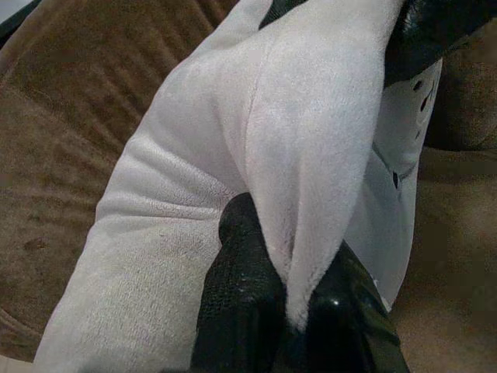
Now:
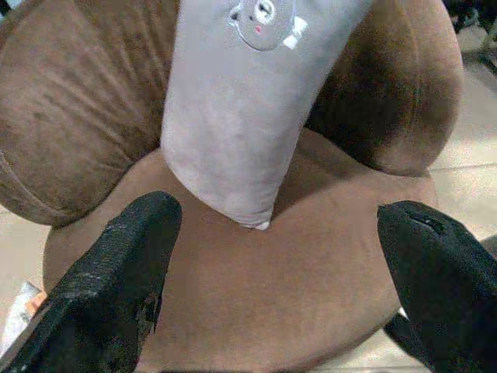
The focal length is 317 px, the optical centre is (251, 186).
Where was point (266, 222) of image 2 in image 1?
hidden
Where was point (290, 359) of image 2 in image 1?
out of view
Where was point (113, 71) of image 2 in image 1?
[97, 152]
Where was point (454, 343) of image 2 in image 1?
on the gripper
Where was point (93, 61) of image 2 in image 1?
[69, 152]
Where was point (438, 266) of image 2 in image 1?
on the gripper
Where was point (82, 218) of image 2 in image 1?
hidden
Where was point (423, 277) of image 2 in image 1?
on the gripper
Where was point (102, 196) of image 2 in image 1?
hidden
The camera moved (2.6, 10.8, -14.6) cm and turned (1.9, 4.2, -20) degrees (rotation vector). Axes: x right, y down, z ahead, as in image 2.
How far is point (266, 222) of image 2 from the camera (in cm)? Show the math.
In image 1: hidden, so can't triangulate
Estimated depth ≈ 55.3 cm
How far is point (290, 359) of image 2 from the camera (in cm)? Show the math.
In image 1: out of view, so can't triangulate
Estimated depth ≈ 45.9 cm
